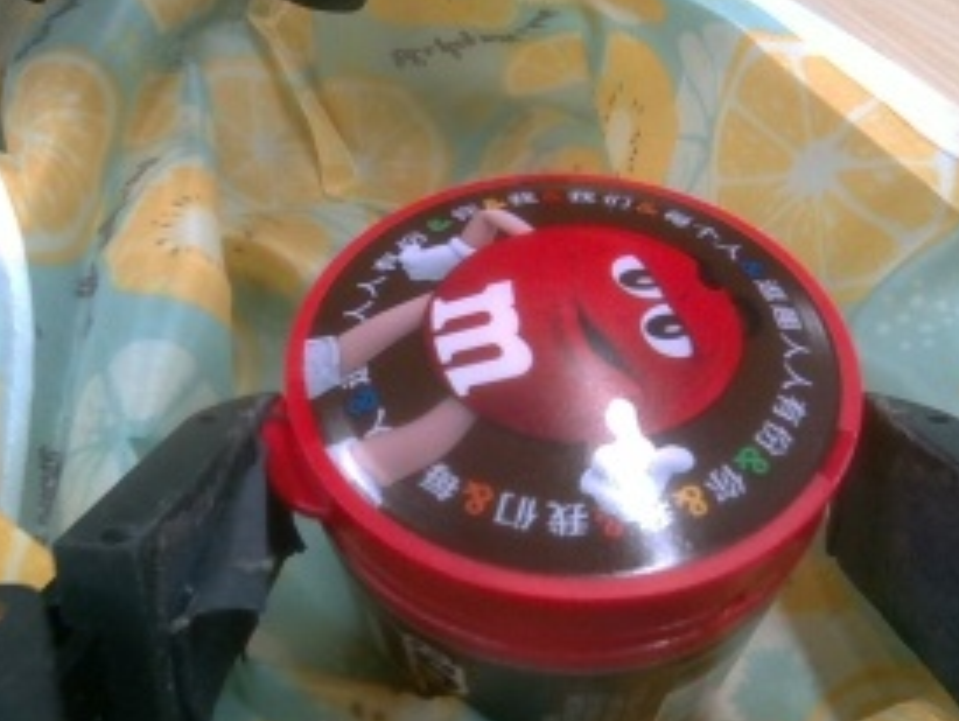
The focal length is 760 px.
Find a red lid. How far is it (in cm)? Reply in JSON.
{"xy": [572, 372], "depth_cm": 8.0}
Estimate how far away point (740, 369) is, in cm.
8.1
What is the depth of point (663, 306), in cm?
8.6
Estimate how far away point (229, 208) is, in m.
0.167
